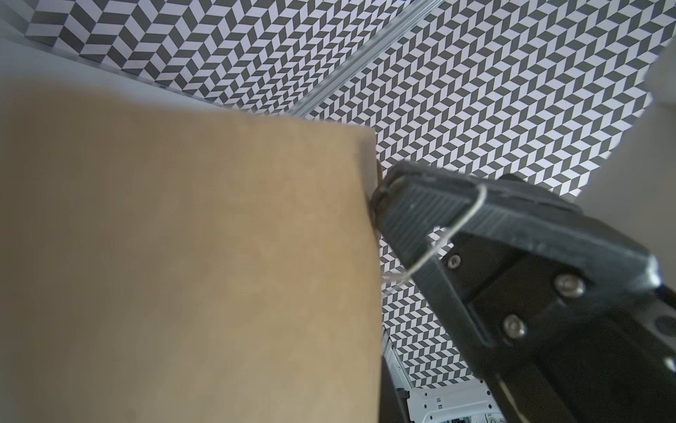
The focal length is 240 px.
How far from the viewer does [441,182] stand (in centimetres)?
6.7

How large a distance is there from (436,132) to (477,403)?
0.582 metres

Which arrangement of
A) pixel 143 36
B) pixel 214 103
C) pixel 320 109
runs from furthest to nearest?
pixel 320 109 > pixel 214 103 > pixel 143 36

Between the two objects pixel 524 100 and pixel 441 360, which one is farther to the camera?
pixel 441 360

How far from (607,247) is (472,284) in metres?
0.044

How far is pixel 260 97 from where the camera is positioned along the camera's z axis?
0.608 meters

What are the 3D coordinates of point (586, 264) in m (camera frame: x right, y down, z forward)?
(0.067, 0.010, 0.069)

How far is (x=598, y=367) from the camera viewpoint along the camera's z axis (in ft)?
0.260

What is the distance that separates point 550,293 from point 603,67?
0.758 meters

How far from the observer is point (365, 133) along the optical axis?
72 millimetres

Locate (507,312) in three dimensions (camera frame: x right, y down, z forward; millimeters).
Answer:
(54, 29, 87)

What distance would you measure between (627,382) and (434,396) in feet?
1.561

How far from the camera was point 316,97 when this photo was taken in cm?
69.3

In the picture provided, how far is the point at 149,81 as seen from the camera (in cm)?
43.0

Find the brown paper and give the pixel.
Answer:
(183, 256)

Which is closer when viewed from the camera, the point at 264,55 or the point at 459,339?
the point at 459,339

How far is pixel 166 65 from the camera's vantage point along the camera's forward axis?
419 millimetres

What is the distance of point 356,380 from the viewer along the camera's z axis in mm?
58
